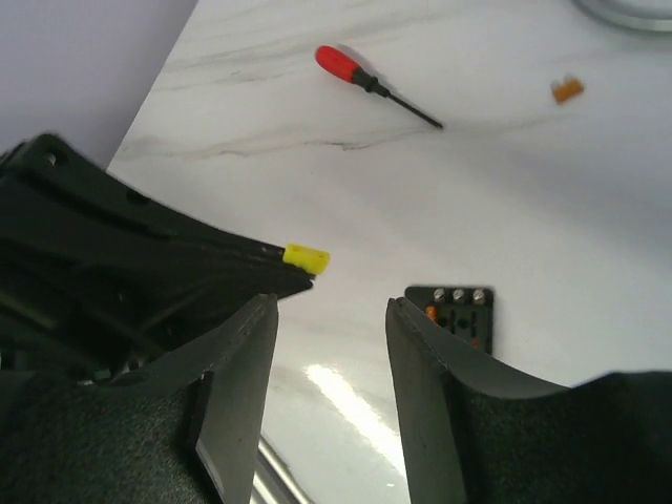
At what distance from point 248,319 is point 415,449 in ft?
0.178

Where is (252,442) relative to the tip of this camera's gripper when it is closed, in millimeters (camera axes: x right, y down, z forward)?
(-17, 32, -40)

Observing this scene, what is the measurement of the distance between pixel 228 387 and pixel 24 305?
0.116 meters

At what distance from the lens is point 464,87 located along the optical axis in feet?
1.164

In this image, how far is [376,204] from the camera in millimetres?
379

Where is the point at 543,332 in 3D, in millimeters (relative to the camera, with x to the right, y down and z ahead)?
(144, 55, 290)

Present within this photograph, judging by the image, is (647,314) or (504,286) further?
(504,286)

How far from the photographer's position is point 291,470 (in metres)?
0.375

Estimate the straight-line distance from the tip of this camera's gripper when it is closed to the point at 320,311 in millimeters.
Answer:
243

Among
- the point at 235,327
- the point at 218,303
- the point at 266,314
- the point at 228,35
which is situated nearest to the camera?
the point at 235,327

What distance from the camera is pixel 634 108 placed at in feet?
0.937

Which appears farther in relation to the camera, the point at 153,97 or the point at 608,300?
the point at 153,97

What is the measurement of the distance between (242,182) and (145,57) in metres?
0.336

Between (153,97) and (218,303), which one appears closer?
(218,303)

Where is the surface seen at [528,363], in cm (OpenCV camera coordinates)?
(13.4, 7.7, 29.1)

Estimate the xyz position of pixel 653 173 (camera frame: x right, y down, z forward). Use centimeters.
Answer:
(21.1, -5.4, 27.3)

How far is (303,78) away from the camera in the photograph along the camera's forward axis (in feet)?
1.499

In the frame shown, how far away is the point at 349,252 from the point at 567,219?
18.1cm

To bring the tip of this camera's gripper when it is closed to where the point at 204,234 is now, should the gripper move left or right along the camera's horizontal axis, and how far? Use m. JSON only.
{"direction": "left", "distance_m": 0.053}

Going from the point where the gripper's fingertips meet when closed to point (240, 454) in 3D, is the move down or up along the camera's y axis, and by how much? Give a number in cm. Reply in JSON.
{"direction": "down", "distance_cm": 2.9}

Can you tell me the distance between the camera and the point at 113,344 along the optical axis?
0.185 metres

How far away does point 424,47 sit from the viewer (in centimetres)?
38.3

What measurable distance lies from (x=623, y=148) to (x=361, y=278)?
0.220 m

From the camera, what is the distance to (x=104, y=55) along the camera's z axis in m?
0.606

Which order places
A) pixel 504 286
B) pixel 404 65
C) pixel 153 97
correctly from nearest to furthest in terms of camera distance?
pixel 504 286
pixel 404 65
pixel 153 97

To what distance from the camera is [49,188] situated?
159 millimetres

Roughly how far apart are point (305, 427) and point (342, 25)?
1.350 feet
